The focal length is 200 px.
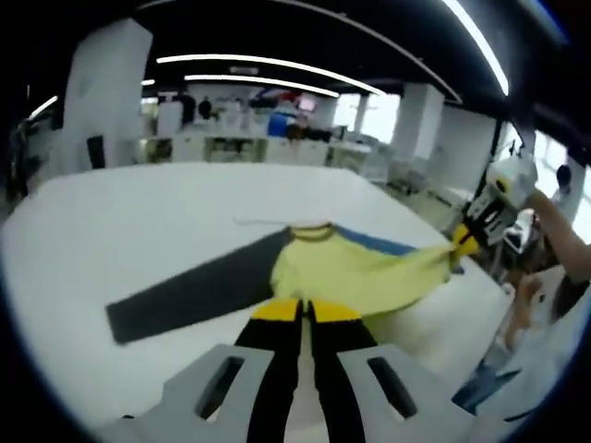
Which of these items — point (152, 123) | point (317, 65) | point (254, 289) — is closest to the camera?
point (254, 289)

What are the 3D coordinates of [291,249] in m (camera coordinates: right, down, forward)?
(-0.026, 0.075, 0.436)

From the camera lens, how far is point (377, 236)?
1.821 feet

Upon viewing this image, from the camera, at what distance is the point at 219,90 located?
181.28 inches

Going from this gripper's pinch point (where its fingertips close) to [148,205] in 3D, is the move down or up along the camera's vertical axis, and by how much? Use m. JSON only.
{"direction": "up", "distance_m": 0.084}

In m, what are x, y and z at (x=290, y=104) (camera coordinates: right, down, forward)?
(-0.387, -3.422, 5.348)

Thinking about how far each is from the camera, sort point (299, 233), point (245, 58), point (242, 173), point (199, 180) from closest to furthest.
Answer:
point (299, 233)
point (199, 180)
point (242, 173)
point (245, 58)

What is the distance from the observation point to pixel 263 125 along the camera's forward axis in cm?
222.1

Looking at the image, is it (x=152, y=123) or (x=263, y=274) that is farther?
(x=152, y=123)

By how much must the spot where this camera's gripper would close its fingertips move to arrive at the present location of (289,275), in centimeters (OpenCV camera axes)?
(-2.3, 6.2, 23.6)

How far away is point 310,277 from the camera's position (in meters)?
0.363

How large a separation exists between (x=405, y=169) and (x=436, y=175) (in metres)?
1.557

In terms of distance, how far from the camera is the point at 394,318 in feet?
0.983

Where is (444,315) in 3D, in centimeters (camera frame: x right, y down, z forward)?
(30.8, 21.6, 30.3)

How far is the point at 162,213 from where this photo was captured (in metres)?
0.461

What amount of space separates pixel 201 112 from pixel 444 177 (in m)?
6.703

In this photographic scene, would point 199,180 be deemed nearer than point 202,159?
Yes

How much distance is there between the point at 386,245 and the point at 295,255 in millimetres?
267

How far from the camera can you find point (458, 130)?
3099 millimetres

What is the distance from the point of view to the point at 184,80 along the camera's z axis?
391.1cm

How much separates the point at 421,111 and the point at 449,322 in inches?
169.49

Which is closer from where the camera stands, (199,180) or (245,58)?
(199,180)

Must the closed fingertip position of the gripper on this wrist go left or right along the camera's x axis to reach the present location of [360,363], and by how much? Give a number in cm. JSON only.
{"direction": "right", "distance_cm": 2.2}

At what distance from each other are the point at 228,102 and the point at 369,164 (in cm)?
485.6

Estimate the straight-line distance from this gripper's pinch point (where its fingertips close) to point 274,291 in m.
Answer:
0.223

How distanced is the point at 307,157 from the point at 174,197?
2.047m

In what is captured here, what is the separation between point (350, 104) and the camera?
5.311 meters
